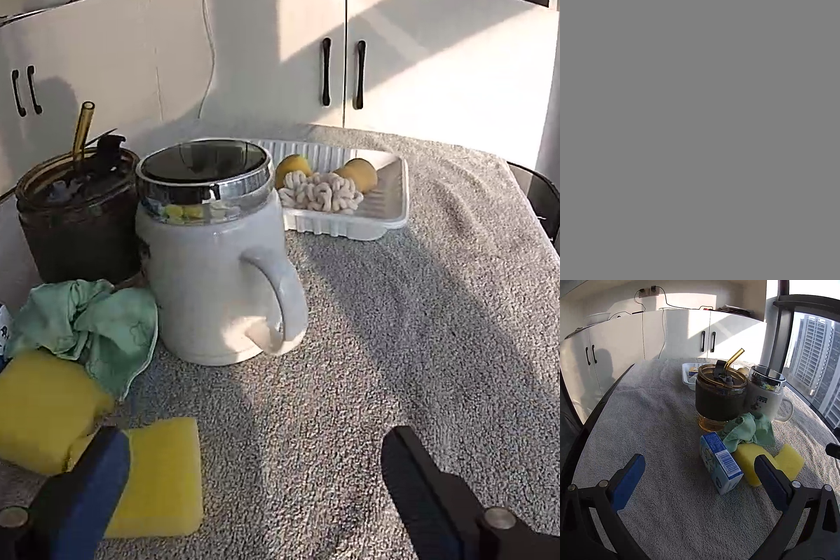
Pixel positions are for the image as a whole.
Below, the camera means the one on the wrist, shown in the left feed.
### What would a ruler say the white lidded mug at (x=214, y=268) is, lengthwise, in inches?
5.5 inches.

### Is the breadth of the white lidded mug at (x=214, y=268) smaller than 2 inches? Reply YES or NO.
NO.

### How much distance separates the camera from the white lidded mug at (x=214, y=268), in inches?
8.7 inches.

